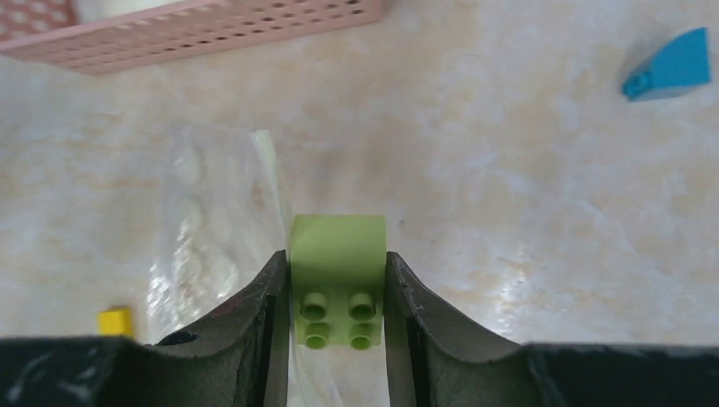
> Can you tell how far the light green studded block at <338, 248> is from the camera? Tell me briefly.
13.1cm.
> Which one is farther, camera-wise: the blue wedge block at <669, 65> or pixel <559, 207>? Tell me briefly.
Pixel <559, 207> sits farther back.
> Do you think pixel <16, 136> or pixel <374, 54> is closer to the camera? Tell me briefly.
That would be pixel <374, 54>.
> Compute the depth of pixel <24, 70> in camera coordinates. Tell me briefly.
Depth: 35.9cm.
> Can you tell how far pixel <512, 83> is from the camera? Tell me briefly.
27.4cm, roughly.
